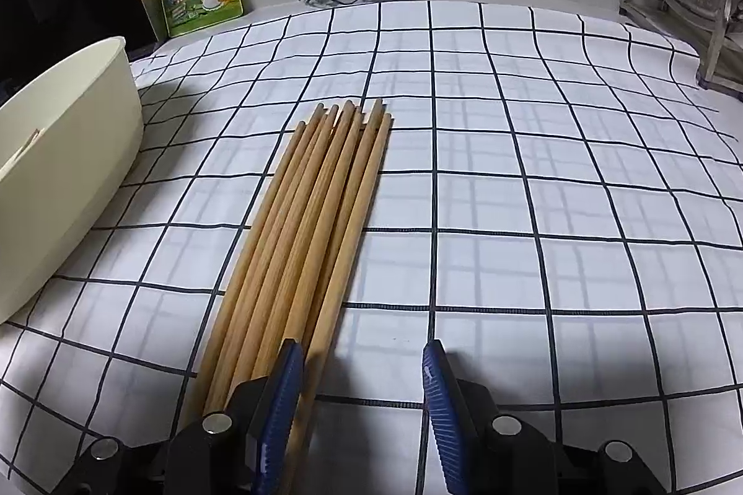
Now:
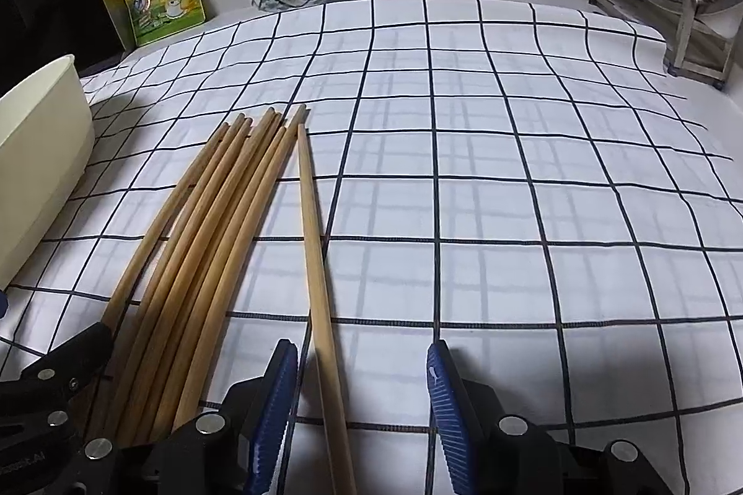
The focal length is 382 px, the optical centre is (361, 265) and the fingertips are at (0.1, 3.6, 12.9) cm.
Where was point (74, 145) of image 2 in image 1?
[128, 129]
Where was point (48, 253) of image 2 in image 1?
[100, 241]
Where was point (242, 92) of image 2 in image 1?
[307, 84]
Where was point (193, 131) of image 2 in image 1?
[261, 119]
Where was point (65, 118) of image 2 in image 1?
[119, 100]
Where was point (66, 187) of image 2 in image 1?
[120, 172]
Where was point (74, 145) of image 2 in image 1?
[128, 128]
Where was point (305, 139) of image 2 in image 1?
[385, 134]
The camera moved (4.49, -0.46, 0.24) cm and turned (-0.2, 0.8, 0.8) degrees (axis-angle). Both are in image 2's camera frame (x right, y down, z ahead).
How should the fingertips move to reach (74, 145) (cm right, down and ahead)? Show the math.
In image 1: (128, 129)
Lens distortion: too large to triangulate
Depth by eye ≈ 20.8 cm
Right of the camera ≈ -20.8 cm
Down from the camera ≈ -8.7 cm
From the fingertips = (right, down, depth) - fingertips = (-20.8, -8.7, 20.8) - (0.1, 3.6, 12.9) = (-20.9, -12.3, 7.9) cm
If I closed now, would that point be between the fingertips? no
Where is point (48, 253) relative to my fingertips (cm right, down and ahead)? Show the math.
In image 1: (100, 241)
Lens distortion: too large to triangulate
Depth by eye ≈ 19.3 cm
Right of the camera ≈ -21.2 cm
Down from the camera ≈ -0.8 cm
From the fingertips = (right, down, depth) - fingertips = (-21.2, -0.8, 19.3) - (0.1, 3.6, 12.9) = (-21.3, -4.4, 6.4) cm
If I closed now, would that point be between the fingertips? no
